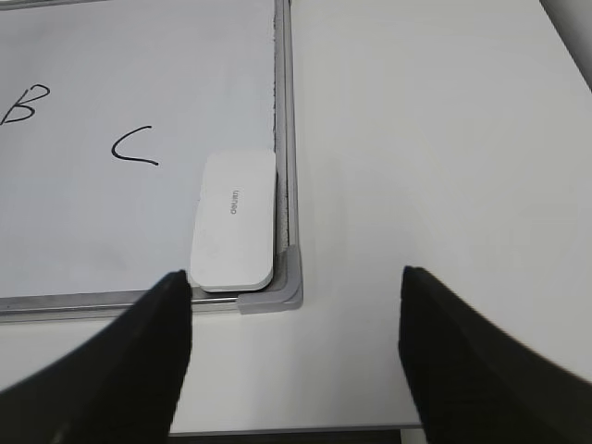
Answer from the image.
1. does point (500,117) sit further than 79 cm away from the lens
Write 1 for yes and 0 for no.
0
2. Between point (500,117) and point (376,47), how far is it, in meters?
0.158 m.
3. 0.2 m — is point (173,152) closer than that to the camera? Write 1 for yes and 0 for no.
0
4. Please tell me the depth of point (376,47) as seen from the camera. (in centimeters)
50.8 cm.
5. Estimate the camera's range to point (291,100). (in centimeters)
46.8 cm.
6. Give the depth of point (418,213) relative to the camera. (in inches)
15.0 in.
